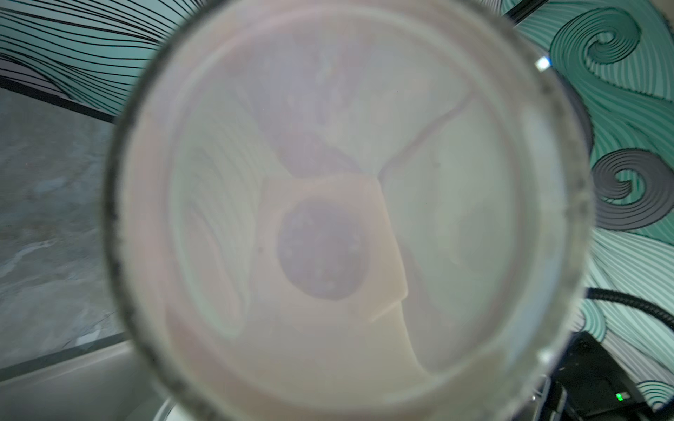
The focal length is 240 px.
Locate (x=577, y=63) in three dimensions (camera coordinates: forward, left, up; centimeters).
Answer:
(57.6, -59.8, 35.0)

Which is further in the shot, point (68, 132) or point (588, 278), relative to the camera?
point (588, 278)

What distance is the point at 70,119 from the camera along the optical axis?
0.346m

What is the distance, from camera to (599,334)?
0.523 m

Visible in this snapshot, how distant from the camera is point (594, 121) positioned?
0.556m

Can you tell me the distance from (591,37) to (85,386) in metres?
1.087

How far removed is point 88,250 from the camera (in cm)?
29.0

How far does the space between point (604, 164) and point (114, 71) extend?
3.241ft

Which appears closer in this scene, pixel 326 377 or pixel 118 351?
pixel 326 377

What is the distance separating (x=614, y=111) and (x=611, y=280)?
36.0cm

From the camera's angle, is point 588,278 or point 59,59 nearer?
point 59,59

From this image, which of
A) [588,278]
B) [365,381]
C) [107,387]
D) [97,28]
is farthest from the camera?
[588,278]

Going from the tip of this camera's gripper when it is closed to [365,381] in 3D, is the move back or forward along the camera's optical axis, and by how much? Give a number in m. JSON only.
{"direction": "forward", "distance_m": 0.060}

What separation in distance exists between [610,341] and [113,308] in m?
0.914

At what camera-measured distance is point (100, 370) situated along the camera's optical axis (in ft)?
0.810

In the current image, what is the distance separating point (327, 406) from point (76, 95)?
54.9 cm

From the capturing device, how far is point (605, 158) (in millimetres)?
544

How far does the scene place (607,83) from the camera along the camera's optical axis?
1.807 feet

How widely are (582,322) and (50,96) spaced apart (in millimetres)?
1079

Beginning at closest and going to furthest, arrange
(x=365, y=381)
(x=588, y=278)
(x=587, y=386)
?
(x=365, y=381), (x=587, y=386), (x=588, y=278)

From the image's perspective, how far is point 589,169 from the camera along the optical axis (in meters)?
0.555

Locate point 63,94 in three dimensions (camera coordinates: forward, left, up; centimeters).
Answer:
(36.0, 40.9, 17.5)

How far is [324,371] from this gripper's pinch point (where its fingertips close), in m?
0.019

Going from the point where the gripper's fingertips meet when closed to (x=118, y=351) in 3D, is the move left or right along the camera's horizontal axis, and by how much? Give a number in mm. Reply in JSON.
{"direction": "left", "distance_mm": 238}

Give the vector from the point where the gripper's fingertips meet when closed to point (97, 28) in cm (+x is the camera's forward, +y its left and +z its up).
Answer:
(22.7, 31.8, 29.1)

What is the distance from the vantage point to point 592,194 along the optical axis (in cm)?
54.9

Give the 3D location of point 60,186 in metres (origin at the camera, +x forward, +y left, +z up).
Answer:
(0.299, 0.345, 0.037)
